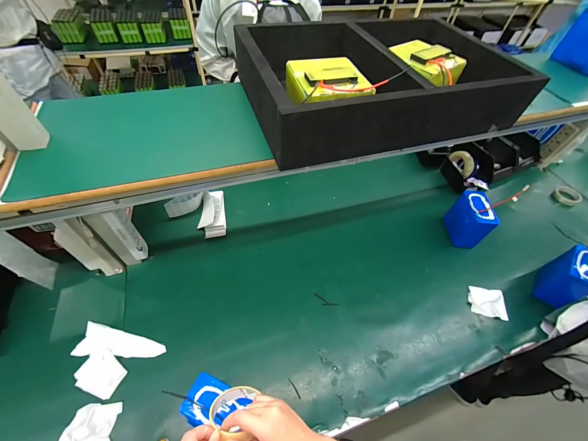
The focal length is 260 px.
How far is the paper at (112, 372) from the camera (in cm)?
64.5
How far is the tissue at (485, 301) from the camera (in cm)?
81.0
